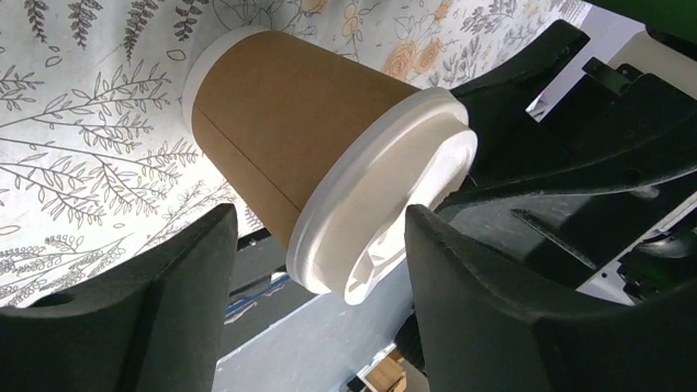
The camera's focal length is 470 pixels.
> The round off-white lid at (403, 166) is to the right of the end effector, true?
yes
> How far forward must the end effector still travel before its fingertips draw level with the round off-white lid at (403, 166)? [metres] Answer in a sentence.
The round off-white lid at (403, 166) lies ahead of the gripper tips, along the gripper axis, by 0.008 m.
